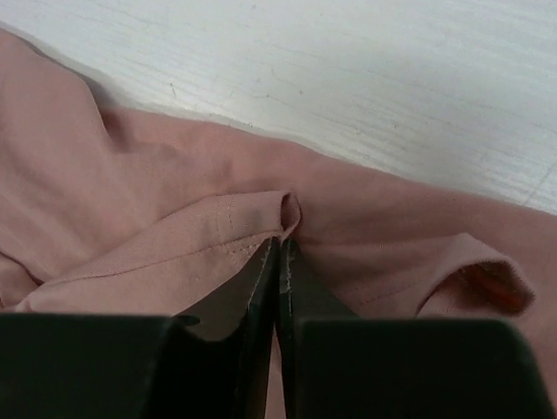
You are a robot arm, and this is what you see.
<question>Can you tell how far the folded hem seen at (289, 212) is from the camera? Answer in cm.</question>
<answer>14.9</answer>
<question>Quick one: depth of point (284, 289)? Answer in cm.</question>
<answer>9.9</answer>
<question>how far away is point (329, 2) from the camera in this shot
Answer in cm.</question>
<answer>14.3</answer>
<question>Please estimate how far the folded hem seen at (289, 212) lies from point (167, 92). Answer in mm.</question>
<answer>76</answer>
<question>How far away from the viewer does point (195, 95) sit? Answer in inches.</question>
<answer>6.6</answer>
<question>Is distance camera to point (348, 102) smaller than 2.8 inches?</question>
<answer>No.</answer>
